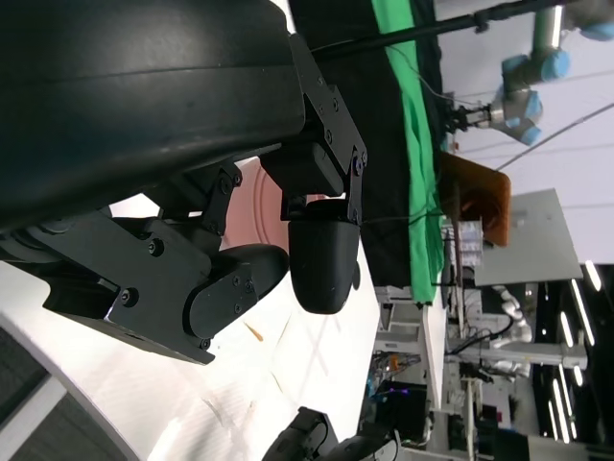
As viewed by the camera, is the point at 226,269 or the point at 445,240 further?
the point at 445,240

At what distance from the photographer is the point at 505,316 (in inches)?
109.22

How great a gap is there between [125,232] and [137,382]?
0.236m

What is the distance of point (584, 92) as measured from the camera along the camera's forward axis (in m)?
1.921

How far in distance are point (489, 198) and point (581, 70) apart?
4.177 ft

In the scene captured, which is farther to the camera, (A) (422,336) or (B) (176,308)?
(A) (422,336)

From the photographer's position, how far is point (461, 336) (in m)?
3.067

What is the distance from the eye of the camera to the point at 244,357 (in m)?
0.396

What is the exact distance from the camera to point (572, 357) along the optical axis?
2504 mm

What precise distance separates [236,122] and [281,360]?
43.2cm

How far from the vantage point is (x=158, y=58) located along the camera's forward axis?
61 mm

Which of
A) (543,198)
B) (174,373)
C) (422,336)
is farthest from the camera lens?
(543,198)

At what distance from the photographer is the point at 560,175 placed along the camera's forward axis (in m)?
2.165

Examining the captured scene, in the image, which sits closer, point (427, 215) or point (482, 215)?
point (427, 215)

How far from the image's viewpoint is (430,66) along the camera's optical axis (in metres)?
1.190

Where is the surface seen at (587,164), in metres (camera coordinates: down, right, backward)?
(-0.366, 1.530, -2.091)

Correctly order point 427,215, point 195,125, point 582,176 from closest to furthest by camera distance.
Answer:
1. point 195,125
2. point 427,215
3. point 582,176

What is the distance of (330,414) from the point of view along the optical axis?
599 mm

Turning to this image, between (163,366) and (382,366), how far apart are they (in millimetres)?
2361

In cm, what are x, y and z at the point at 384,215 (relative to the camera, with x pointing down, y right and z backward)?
(-4.1, 19.9, -105.5)

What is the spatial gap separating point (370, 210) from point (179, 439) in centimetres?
82.7

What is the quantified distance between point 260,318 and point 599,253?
2.691 meters

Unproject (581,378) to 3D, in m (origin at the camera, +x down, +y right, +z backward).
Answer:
(1.694, 3.080, -4.297)
